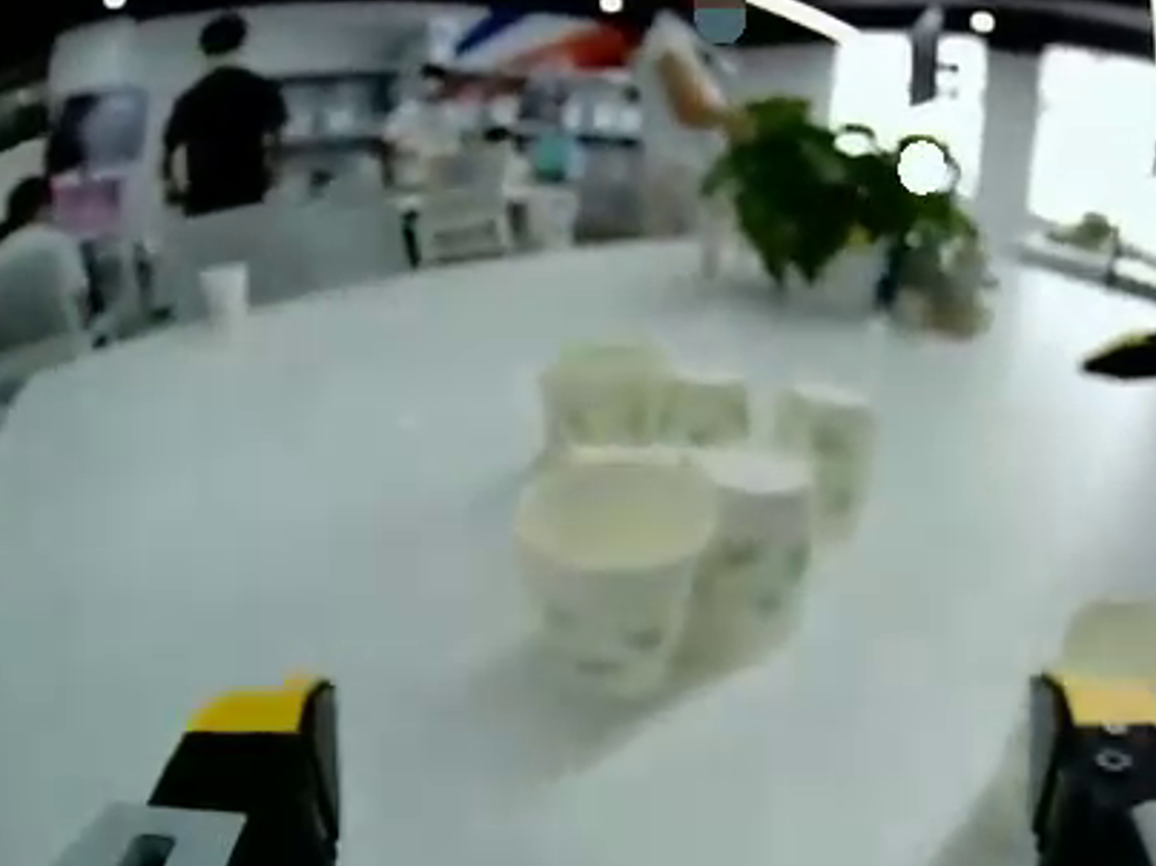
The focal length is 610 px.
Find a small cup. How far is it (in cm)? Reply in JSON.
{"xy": [704, 402], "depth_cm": 35.2}
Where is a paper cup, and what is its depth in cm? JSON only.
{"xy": [755, 569], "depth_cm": 24.3}
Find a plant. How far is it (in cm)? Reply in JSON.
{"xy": [813, 187], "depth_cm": 75.2}
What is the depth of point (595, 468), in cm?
26.6
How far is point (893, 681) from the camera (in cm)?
25.0
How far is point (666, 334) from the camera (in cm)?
73.4
